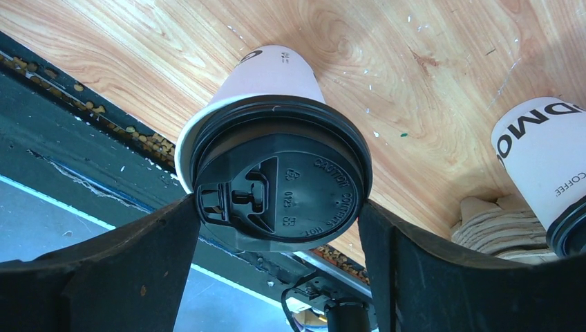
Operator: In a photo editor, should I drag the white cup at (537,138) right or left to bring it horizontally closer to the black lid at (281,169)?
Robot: left
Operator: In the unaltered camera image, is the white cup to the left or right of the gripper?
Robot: right
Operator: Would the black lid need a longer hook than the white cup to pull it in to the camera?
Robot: no
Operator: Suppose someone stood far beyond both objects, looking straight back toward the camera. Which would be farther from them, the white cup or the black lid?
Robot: the black lid
